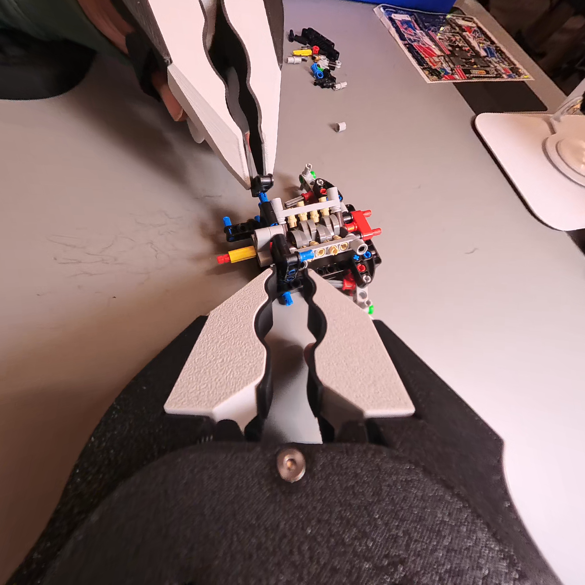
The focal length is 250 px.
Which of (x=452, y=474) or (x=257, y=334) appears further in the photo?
(x=257, y=334)

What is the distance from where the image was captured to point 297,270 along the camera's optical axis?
0.460ft

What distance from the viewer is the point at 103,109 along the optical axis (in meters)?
0.202

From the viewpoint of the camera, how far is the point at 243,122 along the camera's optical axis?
16.1 centimetres

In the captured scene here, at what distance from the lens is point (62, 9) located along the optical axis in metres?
0.167

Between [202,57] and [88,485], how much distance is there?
0.573ft

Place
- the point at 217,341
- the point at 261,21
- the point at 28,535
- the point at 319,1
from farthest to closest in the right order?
the point at 319,1 → the point at 261,21 → the point at 28,535 → the point at 217,341

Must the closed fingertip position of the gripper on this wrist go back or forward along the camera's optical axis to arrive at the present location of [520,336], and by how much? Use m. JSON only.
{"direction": "forward", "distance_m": 0.039}

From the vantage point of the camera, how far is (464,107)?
30.0cm

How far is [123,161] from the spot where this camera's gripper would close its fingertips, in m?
0.159

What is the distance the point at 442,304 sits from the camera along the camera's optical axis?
190 millimetres

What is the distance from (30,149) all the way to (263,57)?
18.0 cm

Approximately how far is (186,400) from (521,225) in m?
0.320

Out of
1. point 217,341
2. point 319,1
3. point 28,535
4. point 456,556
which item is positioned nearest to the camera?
point 456,556

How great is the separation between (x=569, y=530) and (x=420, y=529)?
0.203 m

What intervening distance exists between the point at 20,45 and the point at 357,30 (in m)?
0.361

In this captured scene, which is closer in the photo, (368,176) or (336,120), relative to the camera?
(368,176)

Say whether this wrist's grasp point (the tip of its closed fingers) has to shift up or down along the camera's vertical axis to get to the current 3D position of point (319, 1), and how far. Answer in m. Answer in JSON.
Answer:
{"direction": "up", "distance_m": 0.383}

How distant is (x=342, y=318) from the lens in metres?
0.095

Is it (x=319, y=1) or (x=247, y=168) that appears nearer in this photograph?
(x=247, y=168)

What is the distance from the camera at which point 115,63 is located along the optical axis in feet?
0.740

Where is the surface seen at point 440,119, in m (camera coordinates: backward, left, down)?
(-0.282, -0.170, -0.199)

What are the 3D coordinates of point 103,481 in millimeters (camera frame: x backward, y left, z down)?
(-50, 39, 39)

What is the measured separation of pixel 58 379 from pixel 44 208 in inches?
4.53

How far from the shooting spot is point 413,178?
23.8 cm

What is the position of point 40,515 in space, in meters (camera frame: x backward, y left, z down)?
(-0.111, 0.113, 0.100)

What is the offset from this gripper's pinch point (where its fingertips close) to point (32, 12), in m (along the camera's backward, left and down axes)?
(-0.020, 0.182, -0.182)
